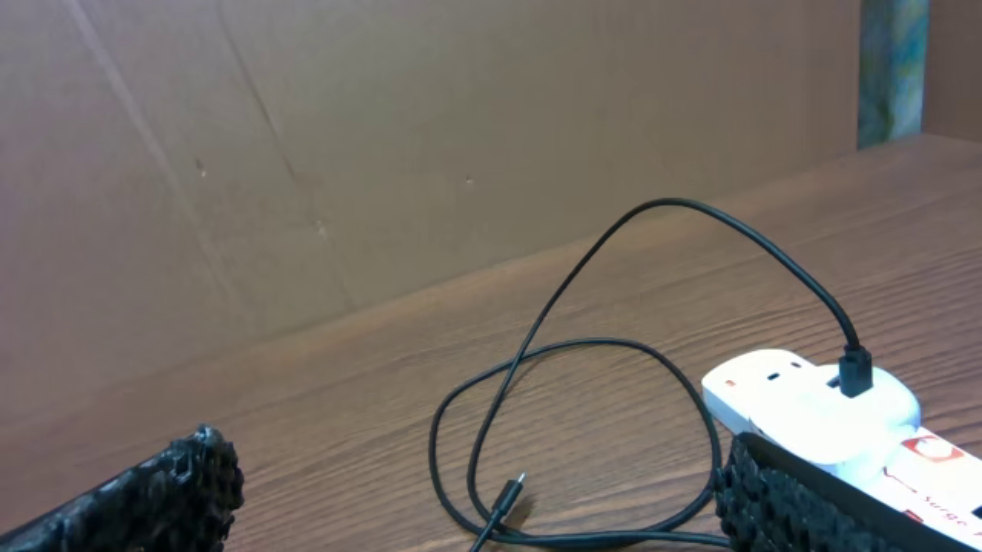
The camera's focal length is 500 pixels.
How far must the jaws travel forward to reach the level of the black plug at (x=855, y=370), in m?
0.123 m forward.
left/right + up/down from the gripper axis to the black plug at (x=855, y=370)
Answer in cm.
It's 17.4 cm to the right and 6.7 cm down.
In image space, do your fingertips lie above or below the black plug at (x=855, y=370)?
In the frame, the fingertips are below the black plug at (x=855, y=370).
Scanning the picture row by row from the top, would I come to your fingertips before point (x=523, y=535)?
Yes.
